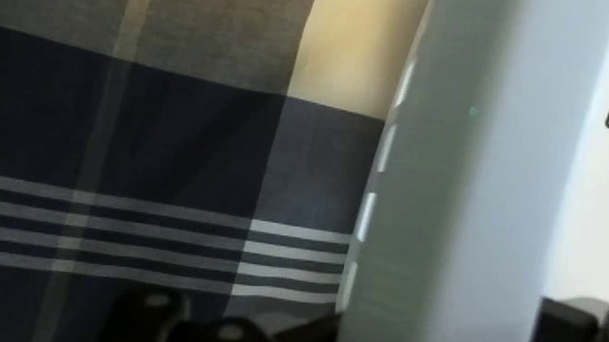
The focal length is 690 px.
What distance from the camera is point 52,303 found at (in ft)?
1.025

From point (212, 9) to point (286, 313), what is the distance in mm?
151

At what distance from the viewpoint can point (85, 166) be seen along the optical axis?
12.33 inches

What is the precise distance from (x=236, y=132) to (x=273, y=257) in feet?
0.211

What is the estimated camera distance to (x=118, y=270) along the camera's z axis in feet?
1.050

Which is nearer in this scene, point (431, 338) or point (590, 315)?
point (431, 338)

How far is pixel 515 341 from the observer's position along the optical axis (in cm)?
11.5

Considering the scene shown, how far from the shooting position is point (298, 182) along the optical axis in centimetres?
33.9

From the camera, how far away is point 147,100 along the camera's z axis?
31.9cm

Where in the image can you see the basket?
(492, 132)

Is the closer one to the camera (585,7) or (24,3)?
(585,7)

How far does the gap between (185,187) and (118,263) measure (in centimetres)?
4.7

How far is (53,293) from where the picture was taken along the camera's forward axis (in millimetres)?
312

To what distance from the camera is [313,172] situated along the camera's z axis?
34.1cm

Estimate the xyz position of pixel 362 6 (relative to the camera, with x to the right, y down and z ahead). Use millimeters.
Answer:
(28, -81, 343)

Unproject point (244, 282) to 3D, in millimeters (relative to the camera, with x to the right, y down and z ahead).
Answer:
(-29, 54, 334)

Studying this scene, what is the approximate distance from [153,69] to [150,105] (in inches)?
0.67

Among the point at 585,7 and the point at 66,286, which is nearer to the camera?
the point at 585,7
